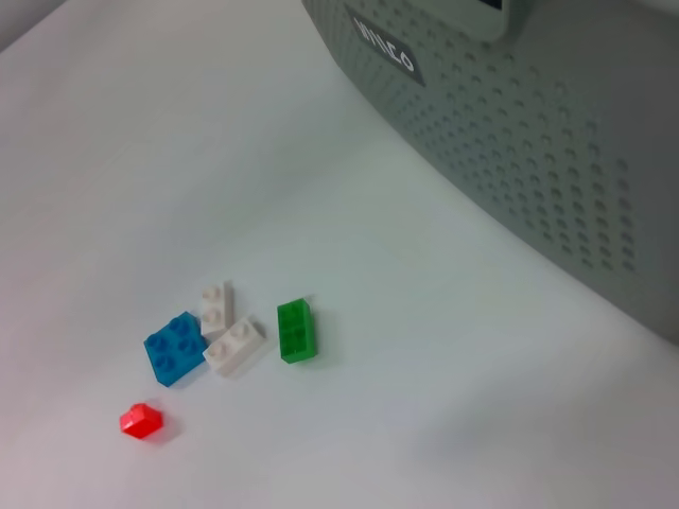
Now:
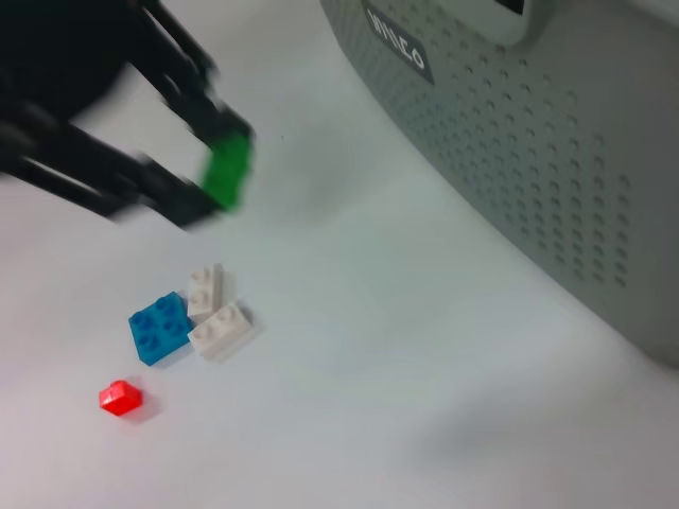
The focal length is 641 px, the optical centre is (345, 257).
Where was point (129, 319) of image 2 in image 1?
[145, 342]
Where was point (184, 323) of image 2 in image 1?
[198, 342]
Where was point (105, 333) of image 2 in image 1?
[122, 358]
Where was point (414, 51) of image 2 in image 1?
[402, 54]
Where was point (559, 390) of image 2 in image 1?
[577, 381]
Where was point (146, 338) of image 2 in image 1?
[162, 360]
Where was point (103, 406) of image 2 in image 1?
[125, 430]
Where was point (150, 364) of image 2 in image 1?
[167, 385]
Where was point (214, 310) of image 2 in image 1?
[227, 326]
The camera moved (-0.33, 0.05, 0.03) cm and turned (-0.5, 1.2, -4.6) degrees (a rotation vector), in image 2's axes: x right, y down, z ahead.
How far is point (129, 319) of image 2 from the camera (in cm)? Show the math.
Match in image 1: (145, 342)
Lens distortion: small
With the camera's turn undone = (145, 342) rotated by (0.5, -1.2, 4.6) degrees = (124, 320)
Disparity in x = 124 - 129 = -5 px, too small to triangulate
Depth ≈ 37.0 cm
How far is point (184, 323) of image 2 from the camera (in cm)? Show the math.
Match in image 1: (198, 342)
Lens distortion: small
With the camera's turn undone = (198, 342) rotated by (0.5, -1.2, 4.6) degrees = (178, 324)
Disparity in x = 178 - 184 = -6 px, too small to triangulate
Depth ≈ 35.6 cm
